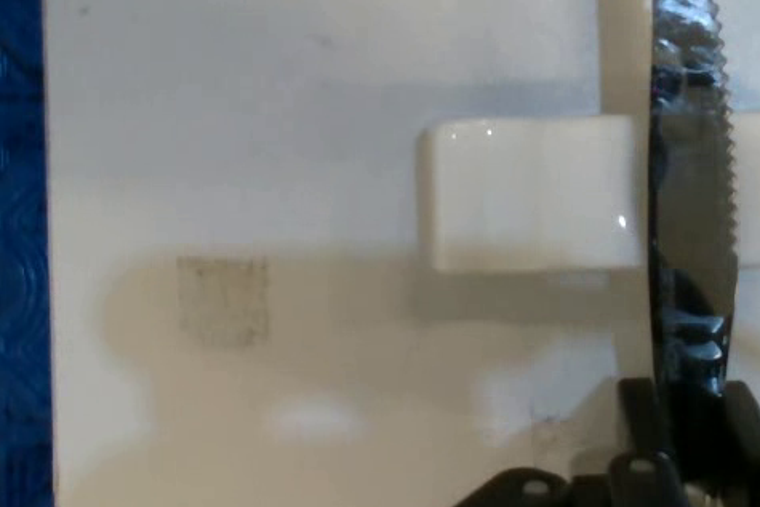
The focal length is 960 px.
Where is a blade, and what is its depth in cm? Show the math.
Position in the image: (692, 211)
Endpoints: (650, 137), (730, 137)
Apparent size = 730 - 650 = 80 px
True size: about 1.4 cm
Distance = focal length * true size / apparent size = 960 * 1.4 / 80 = 16.8 cm
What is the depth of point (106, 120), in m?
0.208
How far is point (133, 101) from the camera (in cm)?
20.8
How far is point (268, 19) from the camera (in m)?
0.206
